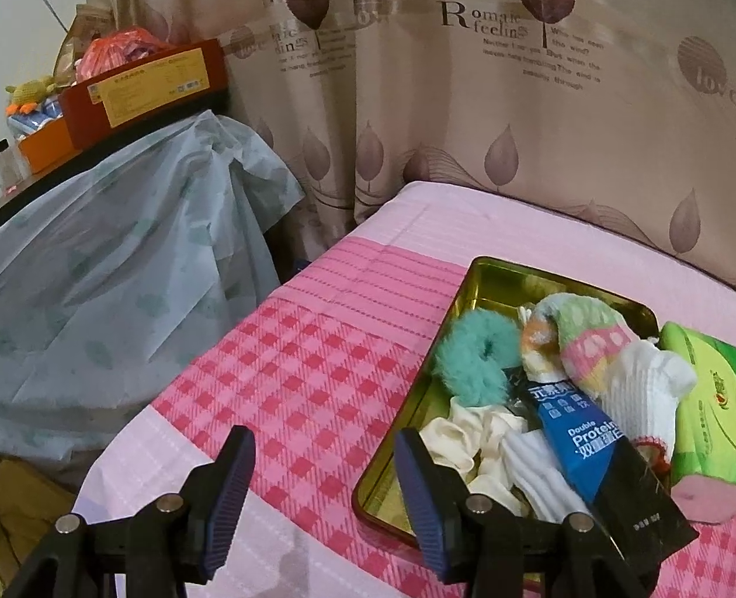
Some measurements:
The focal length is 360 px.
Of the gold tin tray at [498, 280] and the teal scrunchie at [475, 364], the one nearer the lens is the teal scrunchie.
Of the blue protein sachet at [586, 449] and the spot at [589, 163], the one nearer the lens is the blue protein sachet at [586, 449].
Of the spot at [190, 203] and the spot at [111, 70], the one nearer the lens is the spot at [111, 70].
